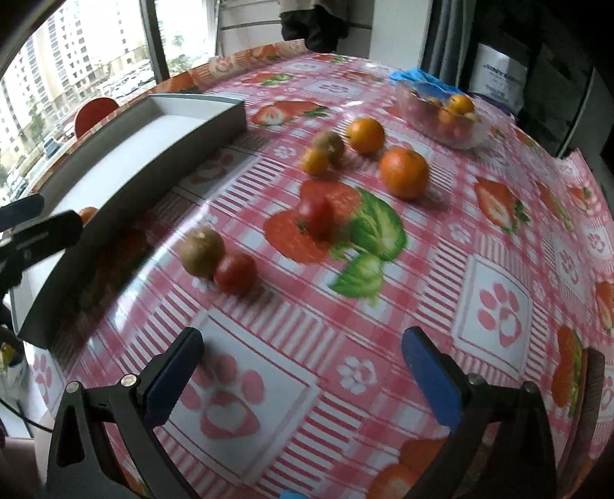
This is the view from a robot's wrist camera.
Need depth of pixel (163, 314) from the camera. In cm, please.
11.7 cm

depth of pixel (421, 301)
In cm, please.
12.0 cm

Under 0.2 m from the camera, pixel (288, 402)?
yes

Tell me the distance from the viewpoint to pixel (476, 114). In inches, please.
7.3 in

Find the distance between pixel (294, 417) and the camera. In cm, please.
9.2 cm

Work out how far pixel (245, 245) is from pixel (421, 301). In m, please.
0.108 m

